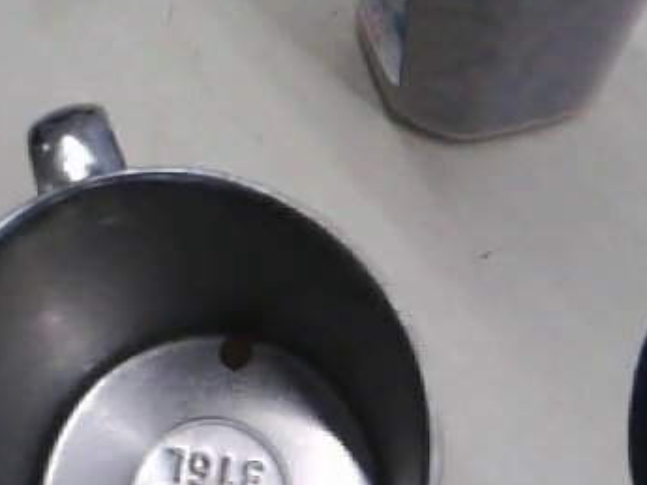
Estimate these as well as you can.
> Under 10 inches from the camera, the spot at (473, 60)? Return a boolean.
True
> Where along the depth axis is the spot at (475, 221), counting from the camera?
9.4 inches.
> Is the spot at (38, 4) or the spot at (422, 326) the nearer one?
The spot at (422, 326).
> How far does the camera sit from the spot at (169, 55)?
10.1 inches.
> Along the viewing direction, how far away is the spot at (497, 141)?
9.8 inches.
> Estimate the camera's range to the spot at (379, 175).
9.6 inches.
